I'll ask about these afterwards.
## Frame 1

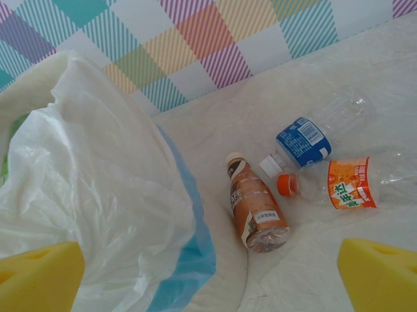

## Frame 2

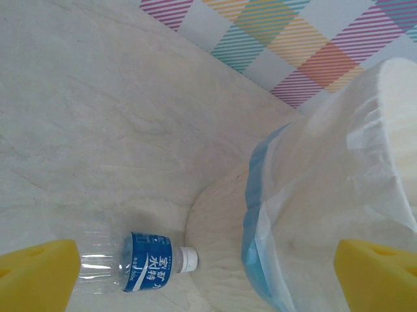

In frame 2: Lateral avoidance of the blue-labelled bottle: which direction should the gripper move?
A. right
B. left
A.
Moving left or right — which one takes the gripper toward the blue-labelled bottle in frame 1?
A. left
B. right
B.
